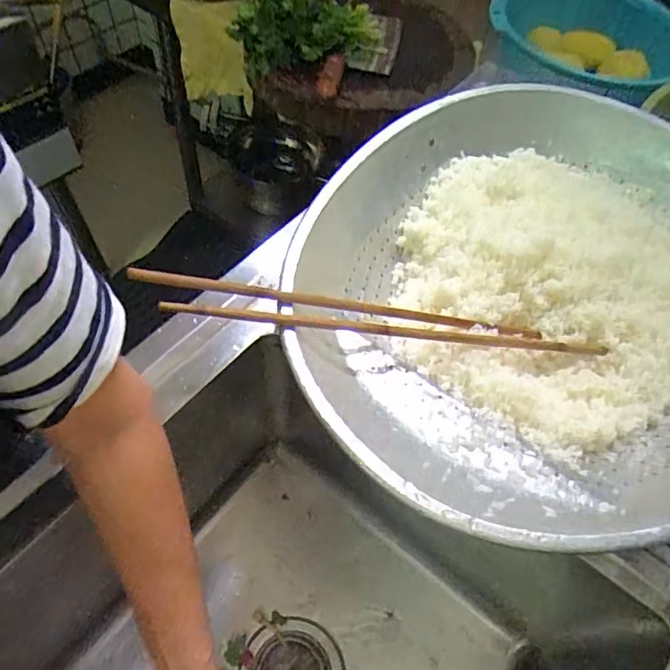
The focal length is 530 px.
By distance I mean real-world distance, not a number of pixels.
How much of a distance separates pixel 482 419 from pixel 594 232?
10.21 inches

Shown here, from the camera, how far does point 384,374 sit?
1.549ft

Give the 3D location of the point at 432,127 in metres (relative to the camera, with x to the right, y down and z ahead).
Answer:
(0.111, -0.237, 0.627)

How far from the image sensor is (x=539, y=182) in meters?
0.627

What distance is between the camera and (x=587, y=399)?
0.501 metres

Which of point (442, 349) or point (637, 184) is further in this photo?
point (637, 184)

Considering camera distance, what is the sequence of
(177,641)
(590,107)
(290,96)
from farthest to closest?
(290,96), (590,107), (177,641)

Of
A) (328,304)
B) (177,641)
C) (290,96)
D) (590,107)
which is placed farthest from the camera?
(290,96)

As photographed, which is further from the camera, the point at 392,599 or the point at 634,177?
the point at 634,177

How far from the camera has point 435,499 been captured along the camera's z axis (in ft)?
1.218

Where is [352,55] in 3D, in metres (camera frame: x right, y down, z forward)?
(0.026, -0.433, 0.855)

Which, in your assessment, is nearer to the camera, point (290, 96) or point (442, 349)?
point (442, 349)

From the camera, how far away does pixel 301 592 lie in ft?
1.976

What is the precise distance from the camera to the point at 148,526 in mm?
333

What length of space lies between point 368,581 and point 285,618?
0.103m

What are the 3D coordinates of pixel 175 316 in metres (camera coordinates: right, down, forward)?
(-0.145, -0.016, 0.477)

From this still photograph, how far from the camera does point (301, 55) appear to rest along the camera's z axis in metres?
0.845

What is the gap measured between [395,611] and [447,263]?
0.394 meters

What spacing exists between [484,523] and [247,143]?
1.506 m

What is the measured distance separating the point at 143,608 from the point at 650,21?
1.122 metres

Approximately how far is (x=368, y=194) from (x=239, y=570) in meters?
0.451

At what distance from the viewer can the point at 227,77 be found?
1.084 meters

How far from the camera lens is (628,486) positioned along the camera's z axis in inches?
17.54
